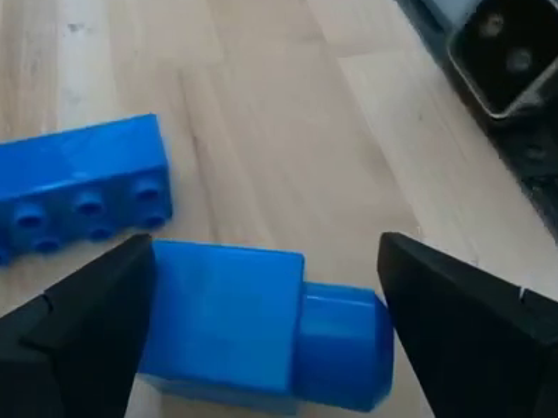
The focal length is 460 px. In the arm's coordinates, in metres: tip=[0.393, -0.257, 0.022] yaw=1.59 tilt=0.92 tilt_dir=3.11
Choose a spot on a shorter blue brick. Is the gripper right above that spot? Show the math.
Shorter blue brick: at (238, 324)
Where the gripper would land: (262, 248)
Error right in the image ≈ -0.006 m
Error up in the image ≈ -0.019 m
Image right, in the arm's axes = (cos(yaw), sin(yaw)) = (cos(1.59), sin(1.59)) = (-0.019, 1.000)
Image up, in the arm's axes = (-sin(yaw), cos(yaw)) = (-1.000, -0.019)
Move = error right × image right + error up × image up = -0.006 × (-0.019, 1.000) + (-0.019) × (-1.000, -0.019) = (0.019, -0.006) m
Goal = tip + move = (0.393, -0.257) + (0.019, -0.006) = (0.412, -0.263) m
Distance to move = √(0.019² + (-0.006)²) = 0.01992 m
Lined up (within 0.02 m)? 0.01992 < 0.02, so yes
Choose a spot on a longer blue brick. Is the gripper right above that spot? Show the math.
Longer blue brick: at (50, 186)
Where the gripper would land: (262, 248)
Error right in the image ≈ -0.054 m
Error up in the image ≈ 0.017 m
Image right, in the arm's axes = (cos(yaw), sin(yaw)) = (cos(1.59), sin(1.59)) = (-0.019, 1.000)
Image up, in the arm's axes = (-sin(yaw), cos(yaw)) = (-1.000, -0.019)
Move = error right × image right + error up × image up = -0.054 × (-0.019, 1.000) + 0.017 × (-1.000, -0.019) = (-0.016, -0.054) m
Goal = tip + move = (0.393, -0.257) + (-0.016, -0.054) = (0.377, -0.311) m
Distance to move = √((-0.016)² + (-0.054)²) = 0.056 m
Lined up (within 0.02 m)? 0.056 ≥ 0.02, so no
